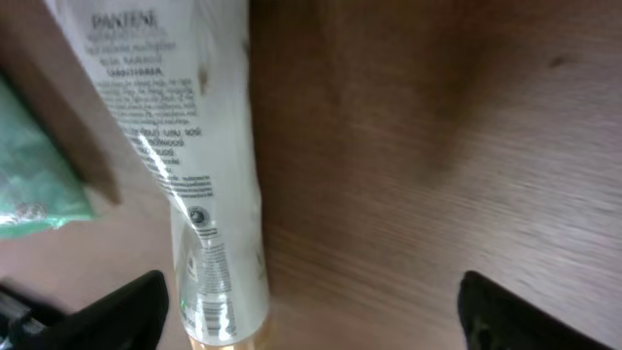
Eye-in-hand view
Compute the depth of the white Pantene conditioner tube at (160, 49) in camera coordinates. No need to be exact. approx. 78 mm
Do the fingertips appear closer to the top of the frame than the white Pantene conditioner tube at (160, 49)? no
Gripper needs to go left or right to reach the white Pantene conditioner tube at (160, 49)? left
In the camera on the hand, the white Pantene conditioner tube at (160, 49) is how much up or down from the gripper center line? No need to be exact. up by 67 mm
